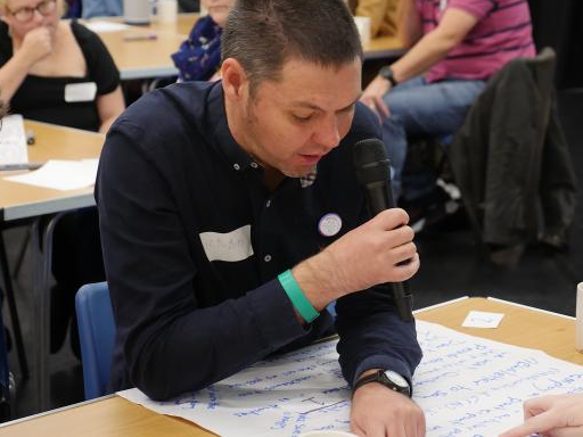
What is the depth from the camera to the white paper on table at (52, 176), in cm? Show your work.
Edges: (6, 177), (96, 174)
Actual span across the line of sight ~ 24.9 cm
Span in the image = sqrt((96 - 6)**2 + (177 - 174)**2) = 90 px
Focal length ~ 1140 px
Distance = focal length * actual span / span in the image = 1140 * 24.9 / 90 = 315.4 cm
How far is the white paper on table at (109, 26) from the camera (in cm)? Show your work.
Edges: (85, 26), (129, 26)
Actual span across the line of sight ~ 22.4 cm
Span in the image = 129 - 85 = 44 px
Distance = focal length * actual span / span in the image = 1140 * 22.4 / 44 = 580.4 cm
